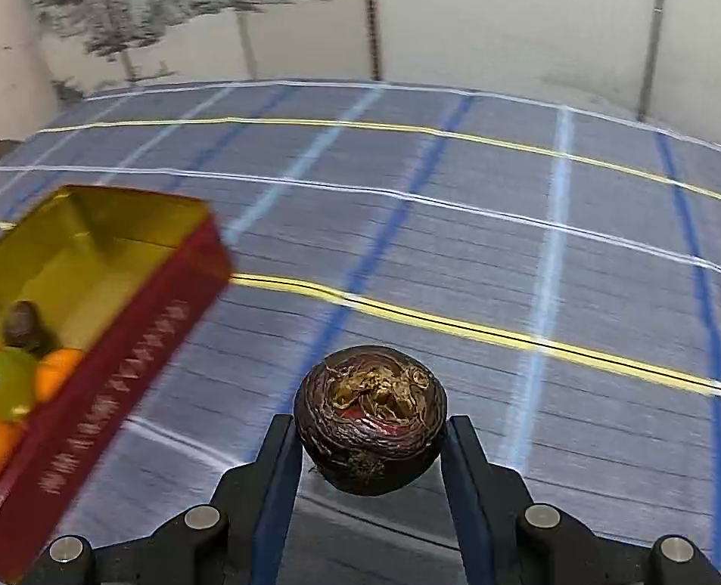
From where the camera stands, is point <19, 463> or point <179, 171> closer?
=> point <19, 463>
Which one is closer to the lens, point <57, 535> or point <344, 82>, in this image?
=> point <57, 535>
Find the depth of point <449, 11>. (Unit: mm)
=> 687mm
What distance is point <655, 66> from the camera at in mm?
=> 592mm
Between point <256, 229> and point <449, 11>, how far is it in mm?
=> 620mm
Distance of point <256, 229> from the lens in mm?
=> 313mm
